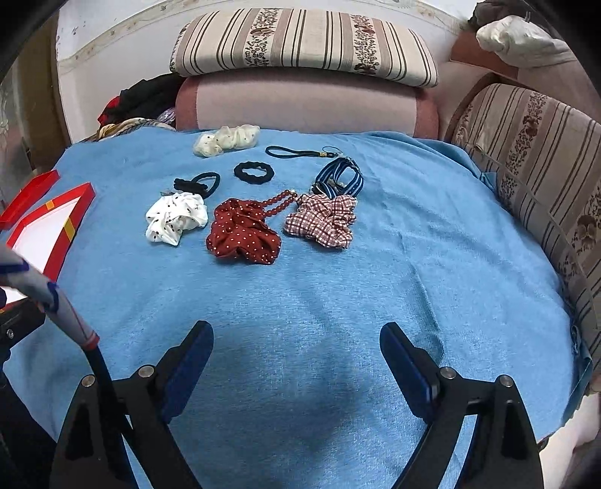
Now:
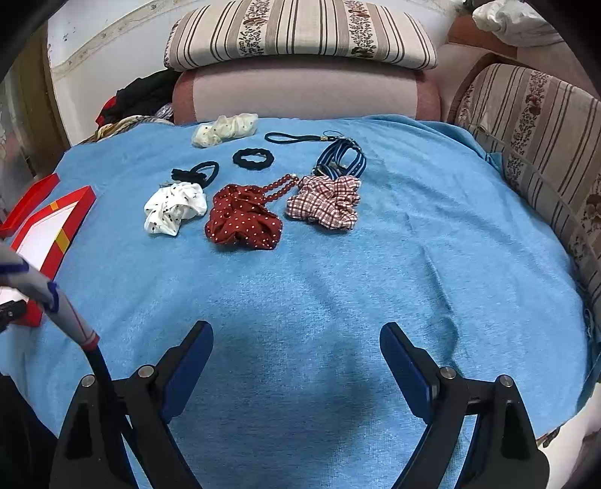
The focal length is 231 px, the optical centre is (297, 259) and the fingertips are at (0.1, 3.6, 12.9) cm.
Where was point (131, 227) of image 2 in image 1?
[131, 233]
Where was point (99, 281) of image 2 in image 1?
[99, 285]
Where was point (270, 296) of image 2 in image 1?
[267, 310]
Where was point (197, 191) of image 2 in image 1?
[198, 202]
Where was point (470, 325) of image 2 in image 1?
[455, 342]
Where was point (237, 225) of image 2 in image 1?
[239, 241]
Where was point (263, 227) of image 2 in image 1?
[263, 243]
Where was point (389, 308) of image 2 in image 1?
[379, 324]
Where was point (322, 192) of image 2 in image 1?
[319, 211]
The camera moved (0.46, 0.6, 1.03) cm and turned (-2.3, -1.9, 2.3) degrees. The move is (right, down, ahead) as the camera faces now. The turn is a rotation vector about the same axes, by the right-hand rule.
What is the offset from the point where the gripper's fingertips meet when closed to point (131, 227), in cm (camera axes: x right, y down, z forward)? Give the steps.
In image 1: (131, 233)
Lens distortion: too large to triangulate
Depth ≈ 24.0 cm
Right of the camera ≈ -21.5 cm
Down from the camera ≈ -4.1 cm
From the fingertips = (right, down, depth) − fingertips = (-21.5, -4.1, 24.0) − (0.1, 3.6, 12.9) = (-21.6, -7.7, 11.1) cm
Between the fingers? no
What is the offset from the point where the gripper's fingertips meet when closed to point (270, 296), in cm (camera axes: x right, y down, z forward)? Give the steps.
In image 1: (267, 310)
Lens distortion: small
Without the rotation = (267, 310) rotated by (2.3, 1.9, -2.3) degrees = (277, 301)
Disparity in x = 277 − 270 = 7 px, too small to triangulate
Depth ≈ 18.2 cm
Right of the camera = (x − centre x) × depth ÷ focal length = (270 − 297) × 18.2 ÷ 231 = -2.1 cm
Down from the camera = (y − centre y) × depth ÷ focal length = (296 − 259) × 18.2 ÷ 231 = 2.9 cm
From the fingertips = (right, down, depth) − fingertips = (-2.1, 2.9, 18.2) − (0.1, 3.6, 12.9) = (-2.2, -0.7, 5.3) cm
Between the fingers? no
